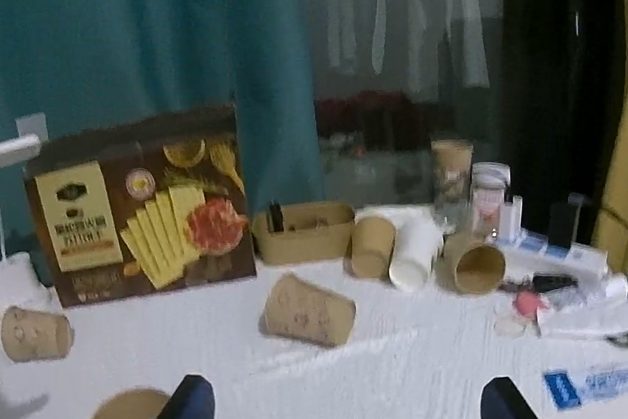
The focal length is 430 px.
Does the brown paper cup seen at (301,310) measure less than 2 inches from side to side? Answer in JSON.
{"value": false}
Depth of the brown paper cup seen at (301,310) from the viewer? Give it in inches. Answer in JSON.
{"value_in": 18.3}
